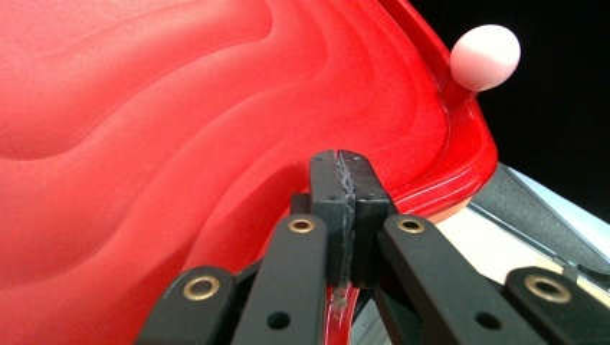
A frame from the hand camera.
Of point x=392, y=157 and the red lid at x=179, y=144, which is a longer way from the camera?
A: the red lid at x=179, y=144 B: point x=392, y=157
B: point x=392, y=157
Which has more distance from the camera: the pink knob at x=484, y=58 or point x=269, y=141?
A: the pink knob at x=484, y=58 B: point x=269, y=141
A: the pink knob at x=484, y=58
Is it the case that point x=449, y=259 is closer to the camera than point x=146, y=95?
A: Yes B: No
A: Yes
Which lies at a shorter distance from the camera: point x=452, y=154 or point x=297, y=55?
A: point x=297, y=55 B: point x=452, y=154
A: point x=297, y=55
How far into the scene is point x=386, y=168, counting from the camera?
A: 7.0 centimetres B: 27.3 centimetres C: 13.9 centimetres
C: 13.9 centimetres
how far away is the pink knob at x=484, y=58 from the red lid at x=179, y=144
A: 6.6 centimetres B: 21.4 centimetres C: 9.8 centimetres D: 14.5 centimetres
D: 14.5 centimetres
